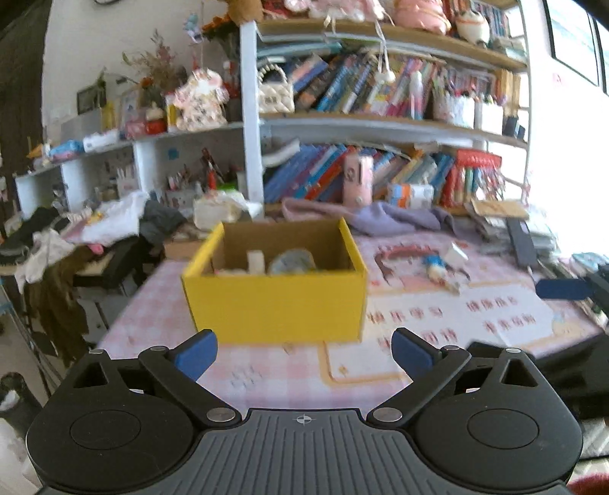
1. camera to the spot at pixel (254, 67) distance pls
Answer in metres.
It's 0.626 m away.
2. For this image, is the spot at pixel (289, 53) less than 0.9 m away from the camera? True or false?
True
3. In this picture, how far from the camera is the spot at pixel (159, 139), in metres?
0.910 m from the camera.
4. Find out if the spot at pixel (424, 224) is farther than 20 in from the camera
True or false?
True
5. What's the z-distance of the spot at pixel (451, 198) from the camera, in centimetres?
89.7 cm.
